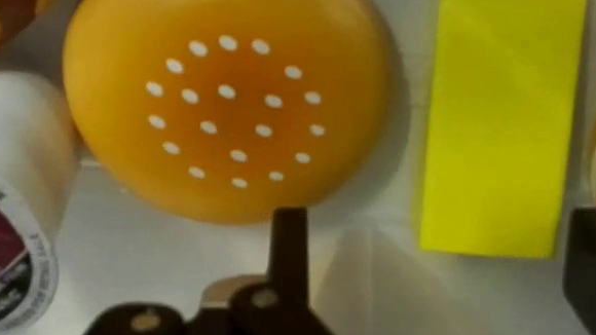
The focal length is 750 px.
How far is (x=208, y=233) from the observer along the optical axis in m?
0.204

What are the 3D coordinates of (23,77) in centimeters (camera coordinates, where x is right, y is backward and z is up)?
(-6.2, -16.9, 2.0)

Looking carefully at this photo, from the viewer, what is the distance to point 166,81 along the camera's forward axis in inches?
6.10

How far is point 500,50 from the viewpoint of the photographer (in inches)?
6.14

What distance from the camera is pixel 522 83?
0.516 ft

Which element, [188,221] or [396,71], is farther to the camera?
[188,221]

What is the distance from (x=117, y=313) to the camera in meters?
0.117

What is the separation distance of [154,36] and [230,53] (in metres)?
0.016

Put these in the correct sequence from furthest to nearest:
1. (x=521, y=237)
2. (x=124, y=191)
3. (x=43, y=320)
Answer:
1. (x=43, y=320)
2. (x=124, y=191)
3. (x=521, y=237)

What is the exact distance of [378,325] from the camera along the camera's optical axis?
219 mm

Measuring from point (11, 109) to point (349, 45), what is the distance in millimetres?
71

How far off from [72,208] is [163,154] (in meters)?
0.051

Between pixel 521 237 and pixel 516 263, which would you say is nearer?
pixel 521 237

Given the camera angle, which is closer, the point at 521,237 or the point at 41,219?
the point at 41,219

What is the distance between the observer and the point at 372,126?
16.6 cm

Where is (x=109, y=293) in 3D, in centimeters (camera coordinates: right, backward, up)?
(-5.5, -22.1, -3.7)

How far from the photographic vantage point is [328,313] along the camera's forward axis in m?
0.218

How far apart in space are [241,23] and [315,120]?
2.6cm

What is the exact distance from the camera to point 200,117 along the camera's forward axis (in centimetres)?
15.9

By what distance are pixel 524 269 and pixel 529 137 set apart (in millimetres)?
55

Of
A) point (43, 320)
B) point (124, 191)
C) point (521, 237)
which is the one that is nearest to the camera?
point (521, 237)

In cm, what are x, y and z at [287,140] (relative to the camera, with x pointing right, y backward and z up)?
(-0.2, -16.1, 0.6)
